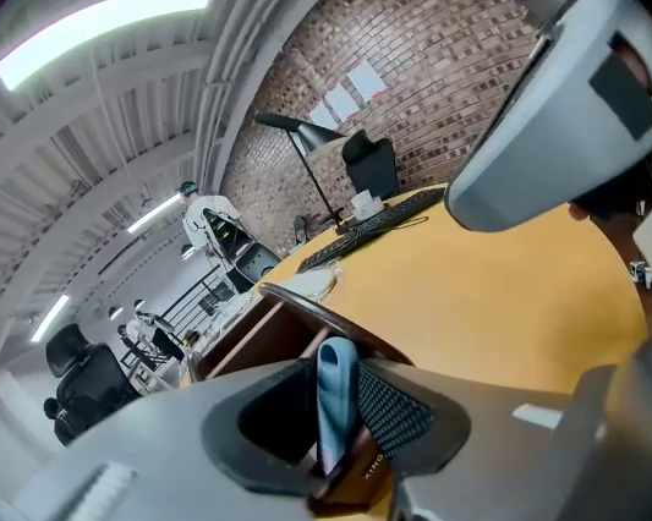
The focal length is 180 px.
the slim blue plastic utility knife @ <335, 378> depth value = 9 cm
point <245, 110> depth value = 203 cm
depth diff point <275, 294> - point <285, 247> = -362 cm
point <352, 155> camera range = 132 cm
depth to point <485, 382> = 10 cm
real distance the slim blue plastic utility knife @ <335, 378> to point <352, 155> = 152 cm
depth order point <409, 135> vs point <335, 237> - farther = point <409, 135>
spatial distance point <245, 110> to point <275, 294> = 298 cm
